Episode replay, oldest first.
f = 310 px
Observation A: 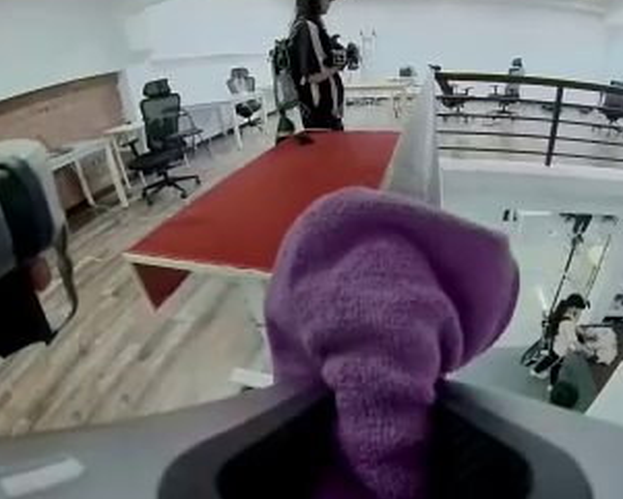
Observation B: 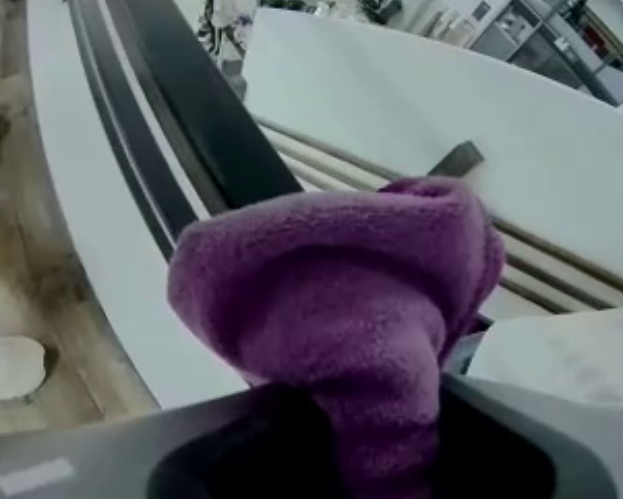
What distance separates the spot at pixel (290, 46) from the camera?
Approx. 2.17 metres.
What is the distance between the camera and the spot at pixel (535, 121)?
Approx. 1.10 metres.
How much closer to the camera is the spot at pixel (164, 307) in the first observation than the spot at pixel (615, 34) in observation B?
1.57 metres.
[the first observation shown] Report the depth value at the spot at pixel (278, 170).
Approx. 1.16 metres.
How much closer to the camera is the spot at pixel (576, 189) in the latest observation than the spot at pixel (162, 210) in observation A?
1.94 metres.
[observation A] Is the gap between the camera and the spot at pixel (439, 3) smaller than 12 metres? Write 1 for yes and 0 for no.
1
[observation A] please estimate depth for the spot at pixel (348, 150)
Approx. 1.28 metres.
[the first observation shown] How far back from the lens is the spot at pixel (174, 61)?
Approx. 4.00 metres.
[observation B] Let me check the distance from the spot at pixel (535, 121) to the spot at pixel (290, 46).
Approx. 1.89 metres.
